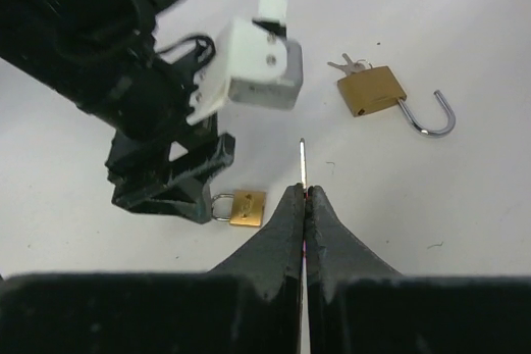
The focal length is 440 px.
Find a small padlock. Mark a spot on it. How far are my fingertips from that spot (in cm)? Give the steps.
Where the fingertips would meet: pixel (304, 194), depth ≈ 15.0 cm
Small padlock: pixel (247, 206), depth ≈ 44.1 cm
Ahead = object depth − fingertip depth = 44.1 − 15.0 = 29.1 cm
Right of the fingertips ≈ -6.1 cm
Down from the fingertips ≈ 4.5 cm
Distance = √(ahead² + right² + down²) = √(29.1² + (-6.1)² + 4.5²) = 30.1 cm
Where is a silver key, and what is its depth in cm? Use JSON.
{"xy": [352, 66], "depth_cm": 54.8}
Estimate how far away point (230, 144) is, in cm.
28.3
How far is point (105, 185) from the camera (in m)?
0.470
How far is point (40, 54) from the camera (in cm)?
23.7
